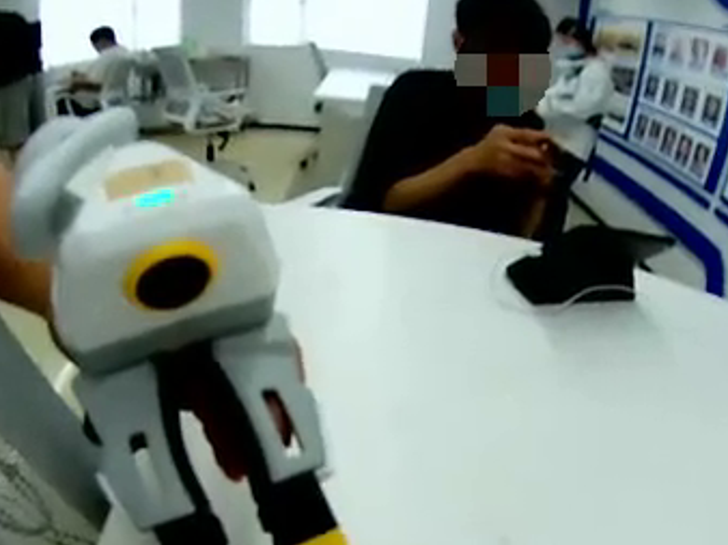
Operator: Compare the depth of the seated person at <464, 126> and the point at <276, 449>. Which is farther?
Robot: The seated person at <464, 126>
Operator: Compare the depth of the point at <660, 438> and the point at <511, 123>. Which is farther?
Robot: The point at <511, 123>
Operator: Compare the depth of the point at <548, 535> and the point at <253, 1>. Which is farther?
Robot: The point at <253, 1>
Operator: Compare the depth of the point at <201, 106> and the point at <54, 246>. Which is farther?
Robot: The point at <201, 106>
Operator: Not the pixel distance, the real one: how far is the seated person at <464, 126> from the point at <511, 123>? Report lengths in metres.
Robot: Roughly 0.103 metres
